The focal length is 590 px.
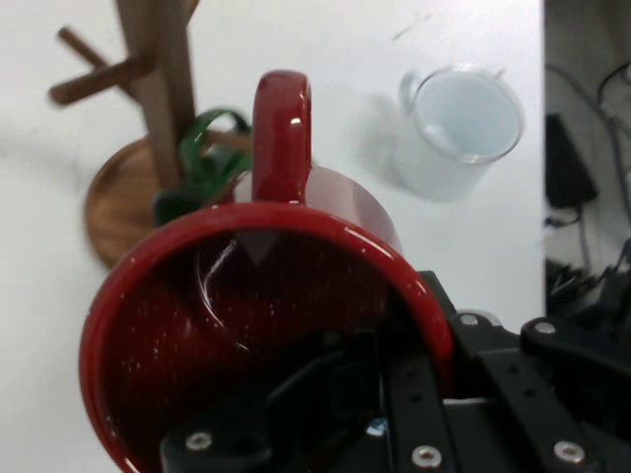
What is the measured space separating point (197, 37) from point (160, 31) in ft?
0.945

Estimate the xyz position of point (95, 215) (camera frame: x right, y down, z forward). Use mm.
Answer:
(-156, -15, 425)

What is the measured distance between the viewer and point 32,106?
18.49 inches

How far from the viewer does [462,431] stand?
0.109 m

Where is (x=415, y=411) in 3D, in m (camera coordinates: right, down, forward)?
(0.018, 0.032, 0.108)

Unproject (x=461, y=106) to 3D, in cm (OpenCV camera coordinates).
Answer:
(11.7, -10.3, 47.9)

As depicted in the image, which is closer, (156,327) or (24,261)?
(156,327)

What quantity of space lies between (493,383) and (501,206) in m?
0.410

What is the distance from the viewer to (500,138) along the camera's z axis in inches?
17.92

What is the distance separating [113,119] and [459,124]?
0.918 feet

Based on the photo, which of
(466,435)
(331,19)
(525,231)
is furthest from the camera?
(331,19)

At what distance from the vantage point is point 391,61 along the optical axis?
1.795 ft

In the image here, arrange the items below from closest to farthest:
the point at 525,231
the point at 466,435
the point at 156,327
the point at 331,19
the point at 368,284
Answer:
the point at 466,435
the point at 156,327
the point at 368,284
the point at 525,231
the point at 331,19

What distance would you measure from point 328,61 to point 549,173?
747mm

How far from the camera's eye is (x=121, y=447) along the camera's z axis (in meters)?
0.154

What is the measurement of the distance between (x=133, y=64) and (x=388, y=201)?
10.57 inches

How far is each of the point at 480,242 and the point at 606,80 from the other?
101.3cm

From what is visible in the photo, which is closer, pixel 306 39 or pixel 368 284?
pixel 368 284

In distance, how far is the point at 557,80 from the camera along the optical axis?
1.281 meters

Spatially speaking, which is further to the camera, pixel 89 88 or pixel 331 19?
pixel 331 19

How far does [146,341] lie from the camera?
175 mm

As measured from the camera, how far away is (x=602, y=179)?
1.193 m

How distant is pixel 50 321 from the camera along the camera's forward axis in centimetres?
40.9
